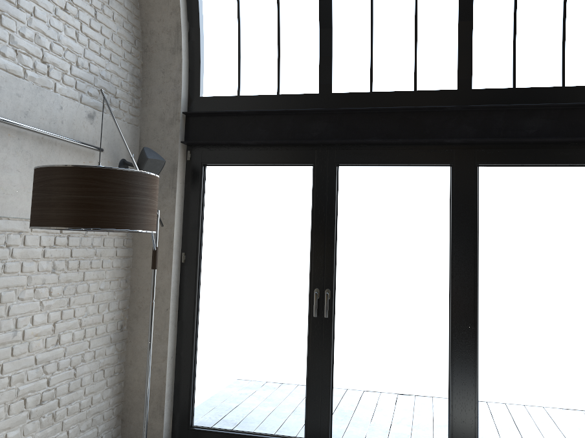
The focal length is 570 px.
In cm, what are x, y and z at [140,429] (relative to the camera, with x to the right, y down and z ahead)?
(-114, 157, 437)

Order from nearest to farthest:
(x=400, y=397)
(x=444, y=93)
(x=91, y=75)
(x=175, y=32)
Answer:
(x=91, y=75), (x=444, y=93), (x=175, y=32), (x=400, y=397)

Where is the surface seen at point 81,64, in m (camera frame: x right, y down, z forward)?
(-1.39, -1.02, 3.72)

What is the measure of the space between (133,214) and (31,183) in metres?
1.14

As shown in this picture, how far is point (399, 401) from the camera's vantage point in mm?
6235

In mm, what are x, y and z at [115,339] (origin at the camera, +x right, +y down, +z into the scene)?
(-1298, 882, 4263)

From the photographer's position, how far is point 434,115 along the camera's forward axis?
407 cm

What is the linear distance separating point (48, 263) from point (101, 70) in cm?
140

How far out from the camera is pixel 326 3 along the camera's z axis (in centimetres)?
422

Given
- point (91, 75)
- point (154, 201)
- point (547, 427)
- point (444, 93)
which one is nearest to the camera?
point (154, 201)

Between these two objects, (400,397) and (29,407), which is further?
(400,397)

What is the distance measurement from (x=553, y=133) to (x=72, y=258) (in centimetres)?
331

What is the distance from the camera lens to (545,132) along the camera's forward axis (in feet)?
12.8

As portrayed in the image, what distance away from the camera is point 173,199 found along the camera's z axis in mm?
4407

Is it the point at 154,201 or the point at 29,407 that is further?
the point at 29,407

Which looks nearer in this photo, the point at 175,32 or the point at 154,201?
the point at 154,201

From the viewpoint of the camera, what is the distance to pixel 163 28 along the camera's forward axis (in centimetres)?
443

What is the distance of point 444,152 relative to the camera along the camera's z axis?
4.08 meters

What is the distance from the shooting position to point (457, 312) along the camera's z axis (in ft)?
13.1

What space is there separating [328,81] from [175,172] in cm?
136

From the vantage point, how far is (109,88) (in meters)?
4.05

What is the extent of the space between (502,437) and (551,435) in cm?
49

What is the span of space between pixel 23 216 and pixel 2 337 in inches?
26.3
